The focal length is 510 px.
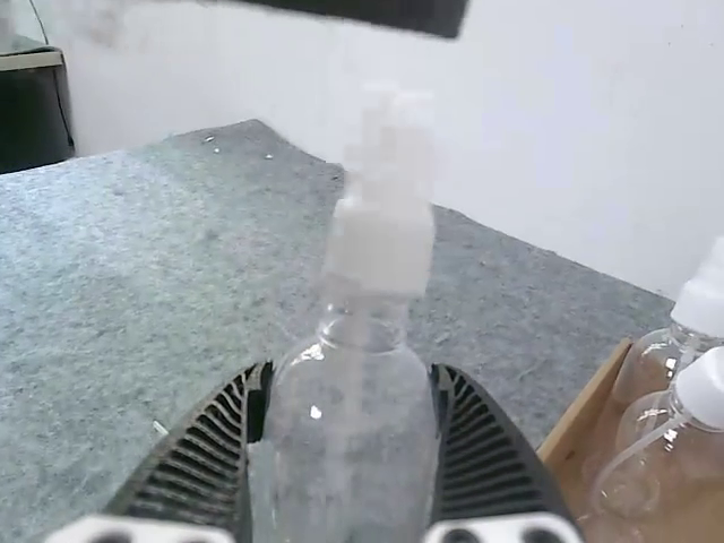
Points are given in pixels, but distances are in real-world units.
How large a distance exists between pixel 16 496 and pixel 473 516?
1.031 ft

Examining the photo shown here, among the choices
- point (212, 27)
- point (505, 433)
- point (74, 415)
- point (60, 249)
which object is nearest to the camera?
point (505, 433)

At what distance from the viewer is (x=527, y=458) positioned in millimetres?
91

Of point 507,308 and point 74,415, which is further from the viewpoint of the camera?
point 507,308

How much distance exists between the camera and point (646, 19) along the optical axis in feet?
1.501

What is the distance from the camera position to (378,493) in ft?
0.402

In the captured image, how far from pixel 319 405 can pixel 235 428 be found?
0.070 ft

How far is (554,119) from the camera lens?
56.5 cm

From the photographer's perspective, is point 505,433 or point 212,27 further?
point 212,27

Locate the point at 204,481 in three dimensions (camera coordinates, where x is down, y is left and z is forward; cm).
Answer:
(3.5, 2.9, 8.7)

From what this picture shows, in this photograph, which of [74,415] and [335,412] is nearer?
[335,412]

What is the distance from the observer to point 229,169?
2.148 feet

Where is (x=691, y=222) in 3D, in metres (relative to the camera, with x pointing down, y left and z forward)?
(-0.051, -0.324, 0.518)

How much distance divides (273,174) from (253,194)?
5.8 cm

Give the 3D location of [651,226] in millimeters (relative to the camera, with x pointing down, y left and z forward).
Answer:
(-49, -297, 545)

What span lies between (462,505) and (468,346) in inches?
14.95

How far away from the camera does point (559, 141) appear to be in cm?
57.3

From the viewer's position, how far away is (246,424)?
10.5 centimetres

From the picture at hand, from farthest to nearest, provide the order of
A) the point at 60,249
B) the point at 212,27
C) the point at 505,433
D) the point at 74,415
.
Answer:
the point at 212,27, the point at 60,249, the point at 74,415, the point at 505,433

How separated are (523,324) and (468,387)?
1.288 feet

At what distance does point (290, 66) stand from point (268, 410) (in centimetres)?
72.8

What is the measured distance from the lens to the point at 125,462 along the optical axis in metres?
0.308

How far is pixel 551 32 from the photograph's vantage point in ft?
1.680
